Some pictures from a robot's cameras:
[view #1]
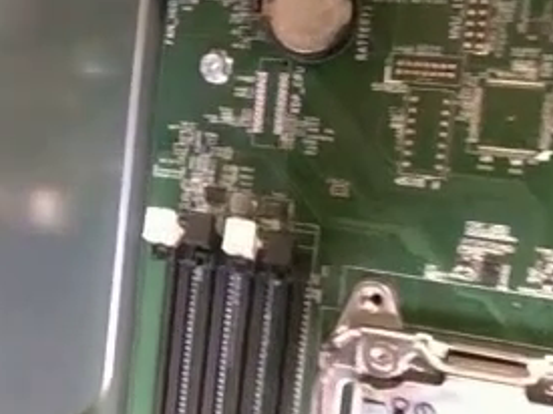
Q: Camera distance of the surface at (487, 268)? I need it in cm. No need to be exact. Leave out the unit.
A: 18
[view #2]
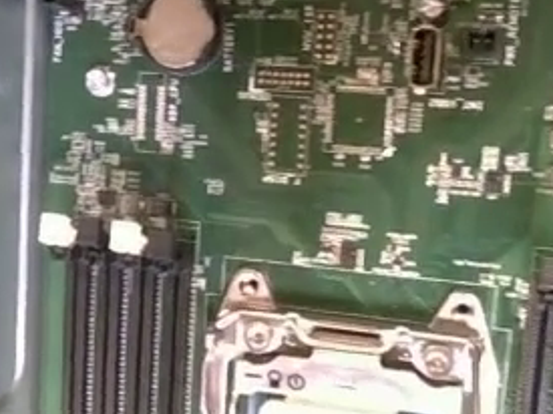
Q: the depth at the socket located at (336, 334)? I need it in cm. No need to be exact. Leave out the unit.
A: 20
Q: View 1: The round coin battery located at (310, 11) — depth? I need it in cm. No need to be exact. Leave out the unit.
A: 19
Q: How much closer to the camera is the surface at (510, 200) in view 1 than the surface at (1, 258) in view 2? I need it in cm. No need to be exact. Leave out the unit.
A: 3
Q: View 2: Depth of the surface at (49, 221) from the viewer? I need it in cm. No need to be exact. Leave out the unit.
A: 21
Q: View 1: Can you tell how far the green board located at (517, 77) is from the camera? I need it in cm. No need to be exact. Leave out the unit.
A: 18
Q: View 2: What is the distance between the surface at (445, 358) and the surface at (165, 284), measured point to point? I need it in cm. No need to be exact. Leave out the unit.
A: 8
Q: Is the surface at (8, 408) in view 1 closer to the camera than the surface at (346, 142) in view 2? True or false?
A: True
